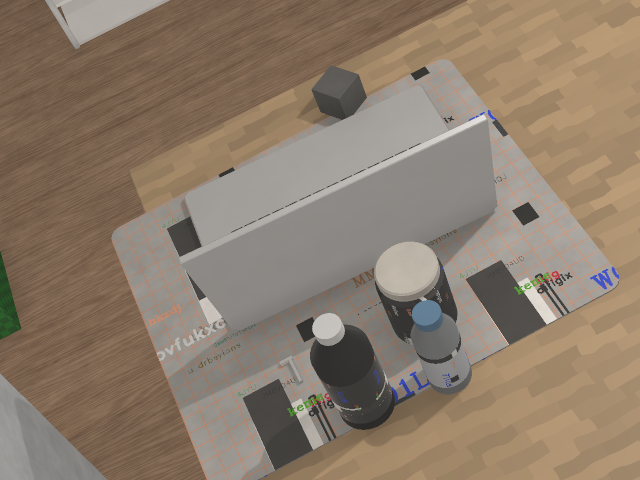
Query: How far is the block at (339, 93) away from the spot at (290, 186) in metres?
Result: 0.14m
Query: Which one is closer to the lens, the block at (339, 93) or the laptop at (339, 213), in this image?
Result: the laptop
Query: For the spot at (591, 88) and the bottle at (351, 373), whose distance to the camera is larger?
Result: the spot at (591, 88)
Query: How far is the spot at (289, 463) from the bottle at (351, 373) in metres?
Result: 0.16m
Query: Can you measure the spot at (87, 340) to the spot at (238, 62) in metres?
Result: 0.87m
Query: Please compute the straight-line distance between the spot at (591, 88) and the laptop at (339, 213). Use metres.
Result: 0.42m
